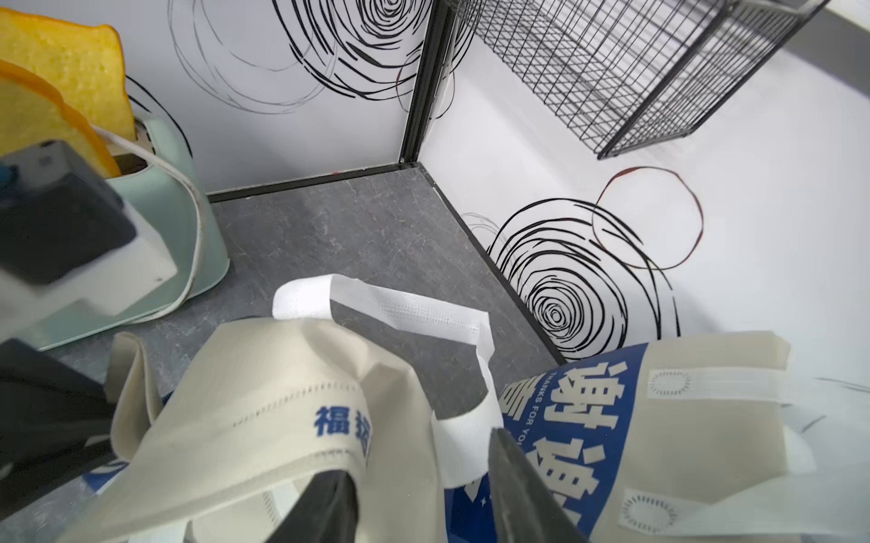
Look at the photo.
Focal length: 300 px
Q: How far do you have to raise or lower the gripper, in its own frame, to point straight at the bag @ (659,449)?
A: down 3.7 inches
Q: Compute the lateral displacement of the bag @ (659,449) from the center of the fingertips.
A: right 5.9 inches
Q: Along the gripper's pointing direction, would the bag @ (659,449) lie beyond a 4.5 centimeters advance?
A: yes
